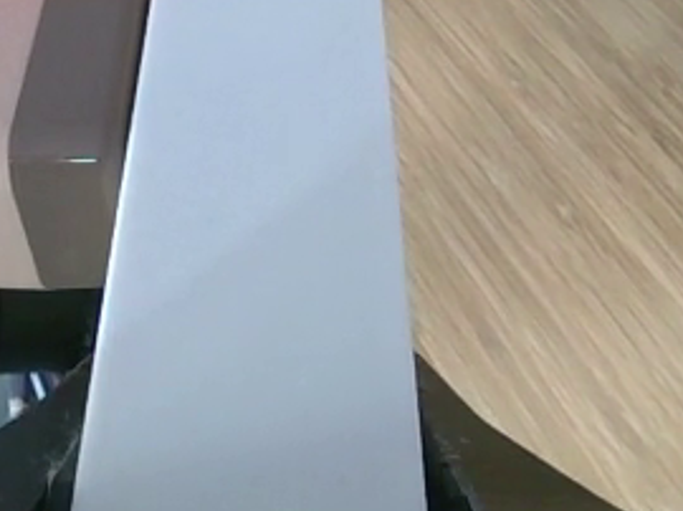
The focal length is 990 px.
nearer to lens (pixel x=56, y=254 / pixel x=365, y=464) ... pixel x=365, y=464
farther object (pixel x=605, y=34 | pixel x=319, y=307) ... pixel x=605, y=34
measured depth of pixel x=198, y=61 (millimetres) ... 118
